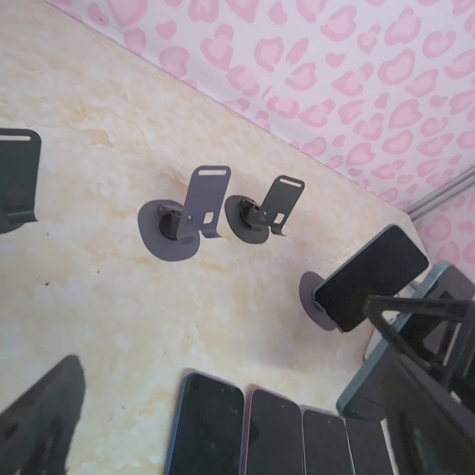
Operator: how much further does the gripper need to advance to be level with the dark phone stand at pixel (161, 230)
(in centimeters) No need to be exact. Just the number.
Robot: 27
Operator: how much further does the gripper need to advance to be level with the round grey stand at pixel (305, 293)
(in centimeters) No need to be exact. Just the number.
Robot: 31
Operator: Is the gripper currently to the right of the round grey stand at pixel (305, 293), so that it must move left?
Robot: No
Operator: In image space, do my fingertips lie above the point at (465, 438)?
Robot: Yes
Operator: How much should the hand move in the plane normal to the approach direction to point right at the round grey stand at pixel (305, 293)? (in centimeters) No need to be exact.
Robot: right by 12 / down by 26
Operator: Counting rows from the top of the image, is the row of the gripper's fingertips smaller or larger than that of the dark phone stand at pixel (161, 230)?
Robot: Larger
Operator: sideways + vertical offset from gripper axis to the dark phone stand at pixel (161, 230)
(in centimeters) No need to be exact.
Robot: left by 8 / down by 13
